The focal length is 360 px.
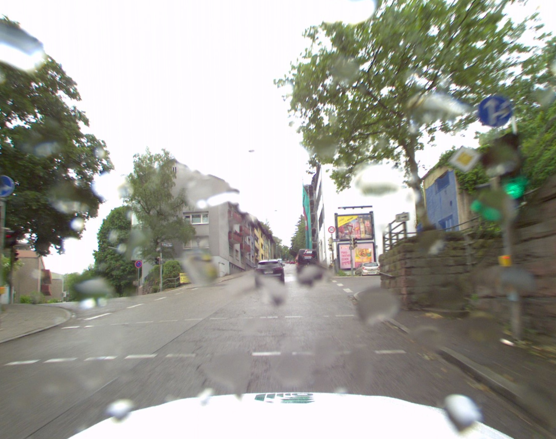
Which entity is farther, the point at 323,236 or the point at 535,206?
the point at 323,236

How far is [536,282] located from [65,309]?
17.3 meters

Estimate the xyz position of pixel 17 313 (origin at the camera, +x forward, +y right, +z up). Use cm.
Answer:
(1303, -973, -348)

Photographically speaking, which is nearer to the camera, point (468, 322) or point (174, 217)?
point (468, 322)

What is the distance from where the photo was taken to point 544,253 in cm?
549

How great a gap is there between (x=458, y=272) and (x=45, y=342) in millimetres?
10568

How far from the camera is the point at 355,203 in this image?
128 feet

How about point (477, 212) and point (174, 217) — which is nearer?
point (477, 212)

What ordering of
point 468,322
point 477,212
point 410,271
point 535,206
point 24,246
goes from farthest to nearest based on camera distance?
point 24,246 > point 477,212 > point 410,271 > point 468,322 > point 535,206

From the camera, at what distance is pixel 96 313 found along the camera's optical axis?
13.2 metres

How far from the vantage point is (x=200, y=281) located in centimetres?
3010

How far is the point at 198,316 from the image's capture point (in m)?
10.2

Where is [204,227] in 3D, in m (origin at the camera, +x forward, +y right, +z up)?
(40.66, -8.40, -0.96)

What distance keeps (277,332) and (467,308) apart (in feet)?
14.2

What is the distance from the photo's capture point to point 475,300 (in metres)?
7.54

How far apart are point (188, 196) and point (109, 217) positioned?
101ft

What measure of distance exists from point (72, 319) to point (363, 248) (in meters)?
30.3

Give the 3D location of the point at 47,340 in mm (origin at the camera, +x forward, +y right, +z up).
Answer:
(8027, -5344, -2784)

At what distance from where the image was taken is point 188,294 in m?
19.1

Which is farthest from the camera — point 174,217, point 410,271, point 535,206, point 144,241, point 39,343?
point 174,217

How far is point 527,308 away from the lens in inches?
230

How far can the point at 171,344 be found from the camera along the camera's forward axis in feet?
22.1

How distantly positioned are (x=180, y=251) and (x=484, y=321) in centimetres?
3654
